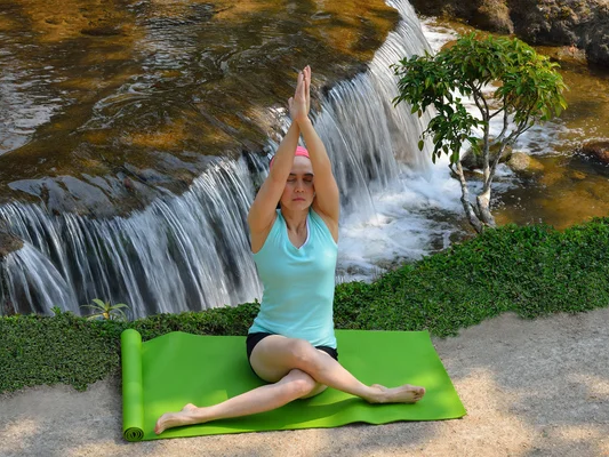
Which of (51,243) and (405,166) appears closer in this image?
(51,243)

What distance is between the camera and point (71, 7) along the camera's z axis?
34.1ft

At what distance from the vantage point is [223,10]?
10.5m

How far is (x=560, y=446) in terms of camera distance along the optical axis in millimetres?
4262

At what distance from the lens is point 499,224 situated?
338 inches

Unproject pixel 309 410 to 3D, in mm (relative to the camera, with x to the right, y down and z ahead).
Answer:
(22, 882, 4442)

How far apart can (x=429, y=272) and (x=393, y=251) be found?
2.28m

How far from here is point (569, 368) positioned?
4890mm

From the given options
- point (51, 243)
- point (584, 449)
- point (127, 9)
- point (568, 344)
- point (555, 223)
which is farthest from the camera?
point (127, 9)

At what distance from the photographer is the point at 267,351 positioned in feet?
14.6

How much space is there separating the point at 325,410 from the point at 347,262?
353 centimetres

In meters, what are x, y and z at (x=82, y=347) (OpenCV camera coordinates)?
(-1.19, 0.64, 4.90)

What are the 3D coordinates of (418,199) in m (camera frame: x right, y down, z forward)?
(1.14, -0.29, 9.14)

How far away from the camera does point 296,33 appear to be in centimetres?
960

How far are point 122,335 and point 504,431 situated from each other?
2.05m

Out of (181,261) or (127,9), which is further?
(127,9)

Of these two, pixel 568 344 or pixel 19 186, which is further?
pixel 19 186

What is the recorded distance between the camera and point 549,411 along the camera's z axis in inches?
178

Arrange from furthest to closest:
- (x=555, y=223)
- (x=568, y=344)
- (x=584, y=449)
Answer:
(x=555, y=223) → (x=568, y=344) → (x=584, y=449)

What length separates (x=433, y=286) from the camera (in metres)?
5.69

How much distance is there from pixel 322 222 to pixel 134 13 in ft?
21.8

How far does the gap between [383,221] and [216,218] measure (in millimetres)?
2176

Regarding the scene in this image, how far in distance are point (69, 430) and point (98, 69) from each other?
516 cm
